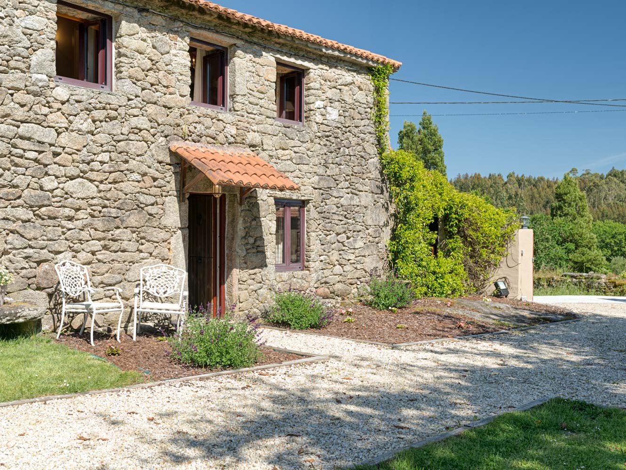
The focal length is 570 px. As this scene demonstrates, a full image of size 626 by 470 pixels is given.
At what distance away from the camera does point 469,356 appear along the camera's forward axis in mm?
7544

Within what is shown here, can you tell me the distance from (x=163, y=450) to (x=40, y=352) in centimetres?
325

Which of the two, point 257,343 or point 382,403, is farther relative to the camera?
point 257,343

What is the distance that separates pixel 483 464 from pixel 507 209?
13.2 metres

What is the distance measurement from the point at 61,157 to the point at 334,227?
5.36 metres

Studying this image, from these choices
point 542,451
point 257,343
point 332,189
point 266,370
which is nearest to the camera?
point 542,451

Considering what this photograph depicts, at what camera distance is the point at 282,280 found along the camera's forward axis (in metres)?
10.4

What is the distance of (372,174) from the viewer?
12.1 metres

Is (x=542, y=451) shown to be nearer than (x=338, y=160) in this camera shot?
Yes

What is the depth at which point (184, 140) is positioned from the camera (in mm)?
8972

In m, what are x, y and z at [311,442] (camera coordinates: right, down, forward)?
(-0.01, 1.53, 4.22)

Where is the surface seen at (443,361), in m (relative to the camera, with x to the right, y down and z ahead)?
(1.63, 1.58, 7.21)

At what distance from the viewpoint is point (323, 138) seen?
11.1 metres

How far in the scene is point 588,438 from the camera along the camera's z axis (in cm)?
438

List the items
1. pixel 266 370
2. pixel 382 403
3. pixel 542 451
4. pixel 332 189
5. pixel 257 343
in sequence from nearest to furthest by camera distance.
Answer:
pixel 542 451 → pixel 382 403 → pixel 266 370 → pixel 257 343 → pixel 332 189

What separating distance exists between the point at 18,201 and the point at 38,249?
2.20 ft

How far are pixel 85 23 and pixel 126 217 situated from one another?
2885mm

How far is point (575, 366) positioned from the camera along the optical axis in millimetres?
7110

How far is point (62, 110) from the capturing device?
25.1ft

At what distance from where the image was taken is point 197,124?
29.9 ft

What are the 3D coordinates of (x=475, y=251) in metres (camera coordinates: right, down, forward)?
(3.94, 0.40, 13.98)

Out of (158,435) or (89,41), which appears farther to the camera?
(89,41)

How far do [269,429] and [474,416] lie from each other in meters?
1.78
